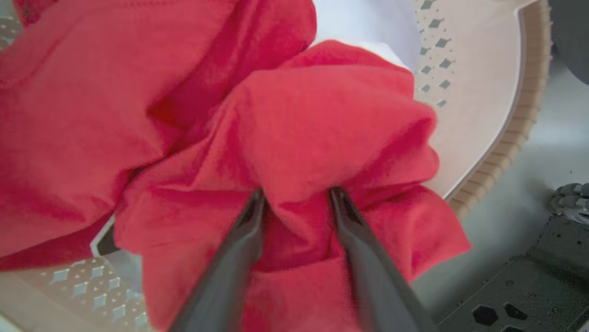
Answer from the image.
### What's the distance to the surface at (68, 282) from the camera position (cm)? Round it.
Approximately 12 centimeters

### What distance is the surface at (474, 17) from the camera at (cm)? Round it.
Approximately 11 centimeters

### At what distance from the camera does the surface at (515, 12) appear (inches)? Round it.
Approximately 4 inches

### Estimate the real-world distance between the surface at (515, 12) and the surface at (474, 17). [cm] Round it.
Approximately 2 centimeters

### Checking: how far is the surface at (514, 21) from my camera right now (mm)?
Approximately 101 millimeters

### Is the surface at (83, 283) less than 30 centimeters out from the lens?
Yes

